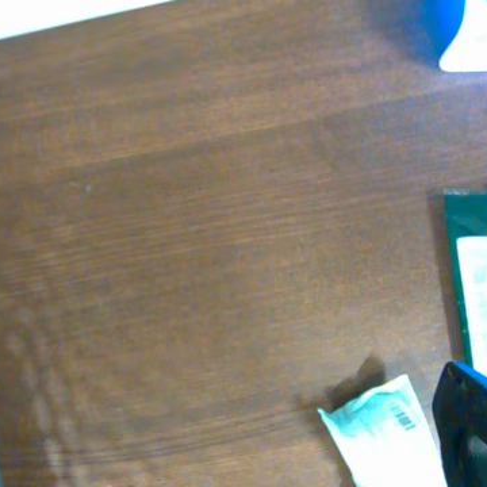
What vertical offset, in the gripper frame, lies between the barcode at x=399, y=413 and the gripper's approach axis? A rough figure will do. down 199 millimetres
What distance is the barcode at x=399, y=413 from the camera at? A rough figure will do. 344 millimetres
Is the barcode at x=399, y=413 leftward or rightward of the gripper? right
